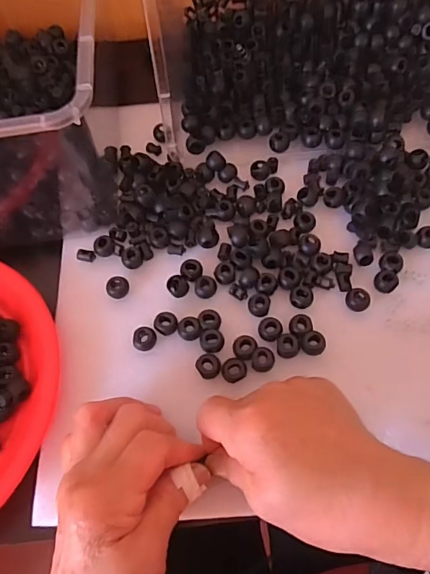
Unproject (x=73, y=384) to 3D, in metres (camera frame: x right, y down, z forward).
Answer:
(-0.101, 0.069, 0.325)

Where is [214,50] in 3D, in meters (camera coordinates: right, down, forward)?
(0.000, -0.224, 0.433)

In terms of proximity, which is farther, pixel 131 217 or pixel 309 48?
pixel 309 48

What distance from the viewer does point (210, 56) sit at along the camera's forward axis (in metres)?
0.433

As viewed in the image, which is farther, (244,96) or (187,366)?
(244,96)

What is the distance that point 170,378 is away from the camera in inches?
12.97

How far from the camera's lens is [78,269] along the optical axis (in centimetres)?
37.9

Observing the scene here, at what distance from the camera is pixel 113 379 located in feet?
1.084

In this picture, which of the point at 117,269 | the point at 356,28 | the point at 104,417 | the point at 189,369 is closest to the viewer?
the point at 104,417

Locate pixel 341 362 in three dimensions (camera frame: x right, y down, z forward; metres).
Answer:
(0.093, 0.055, 0.335)

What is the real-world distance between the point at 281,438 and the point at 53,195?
290 millimetres

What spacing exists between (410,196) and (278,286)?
13.5 cm

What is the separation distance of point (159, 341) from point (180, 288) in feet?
0.144

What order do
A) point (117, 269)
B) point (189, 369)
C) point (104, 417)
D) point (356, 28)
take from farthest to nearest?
point (356, 28) → point (117, 269) → point (189, 369) → point (104, 417)

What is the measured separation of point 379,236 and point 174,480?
0.241m

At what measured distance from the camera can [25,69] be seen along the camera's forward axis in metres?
0.420

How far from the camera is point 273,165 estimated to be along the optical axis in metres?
0.404

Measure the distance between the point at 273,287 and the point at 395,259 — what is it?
96 millimetres

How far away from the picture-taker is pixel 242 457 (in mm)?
232

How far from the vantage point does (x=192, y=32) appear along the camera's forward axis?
0.433 meters

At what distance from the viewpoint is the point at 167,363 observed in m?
0.334

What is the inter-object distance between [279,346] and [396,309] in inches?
3.75
